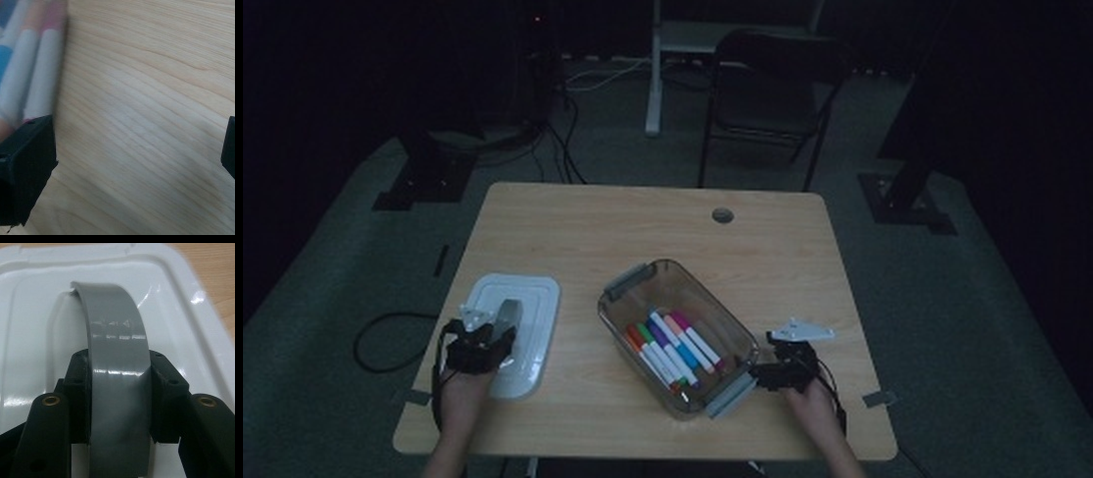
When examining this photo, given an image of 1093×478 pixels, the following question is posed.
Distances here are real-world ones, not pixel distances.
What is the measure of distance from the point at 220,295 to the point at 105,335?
4.91 inches

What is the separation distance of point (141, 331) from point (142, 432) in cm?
4.2

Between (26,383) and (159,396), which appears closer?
(159,396)

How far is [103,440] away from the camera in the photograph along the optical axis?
0.080 meters

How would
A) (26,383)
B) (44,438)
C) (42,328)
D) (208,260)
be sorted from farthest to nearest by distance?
(208,260)
(42,328)
(26,383)
(44,438)

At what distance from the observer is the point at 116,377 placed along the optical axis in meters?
0.083

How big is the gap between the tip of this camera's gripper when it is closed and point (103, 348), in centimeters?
3.1

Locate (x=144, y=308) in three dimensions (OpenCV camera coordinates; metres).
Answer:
(0.019, -0.039, 0.160)

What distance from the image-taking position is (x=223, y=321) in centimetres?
16.0

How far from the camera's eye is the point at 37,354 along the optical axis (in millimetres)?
135

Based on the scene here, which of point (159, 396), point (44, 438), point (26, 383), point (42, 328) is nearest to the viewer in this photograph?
point (44, 438)

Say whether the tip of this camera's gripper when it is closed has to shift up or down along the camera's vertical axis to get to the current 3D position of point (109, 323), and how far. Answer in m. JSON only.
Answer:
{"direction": "up", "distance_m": 0.024}

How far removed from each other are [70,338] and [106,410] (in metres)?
0.073

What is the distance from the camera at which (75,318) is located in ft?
0.481

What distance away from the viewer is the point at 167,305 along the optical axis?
0.163 meters

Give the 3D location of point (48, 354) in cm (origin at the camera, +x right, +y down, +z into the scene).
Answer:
(-4.5, -0.4, 13.6)

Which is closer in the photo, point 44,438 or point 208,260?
point 44,438

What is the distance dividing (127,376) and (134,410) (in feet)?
0.044

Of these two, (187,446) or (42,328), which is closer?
(187,446)

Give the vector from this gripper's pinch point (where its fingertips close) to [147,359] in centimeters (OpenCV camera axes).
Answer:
(1.4, -0.8, -2.5)

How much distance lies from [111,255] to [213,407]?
0.161 meters

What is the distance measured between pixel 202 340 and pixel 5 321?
13.8 centimetres

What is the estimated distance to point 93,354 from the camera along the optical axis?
8.4cm

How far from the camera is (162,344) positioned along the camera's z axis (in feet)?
0.480

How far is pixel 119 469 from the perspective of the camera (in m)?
0.083

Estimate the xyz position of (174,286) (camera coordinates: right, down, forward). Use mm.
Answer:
(45, -59, 173)

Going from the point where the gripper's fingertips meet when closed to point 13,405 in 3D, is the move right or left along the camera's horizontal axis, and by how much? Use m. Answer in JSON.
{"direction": "left", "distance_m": 0.059}
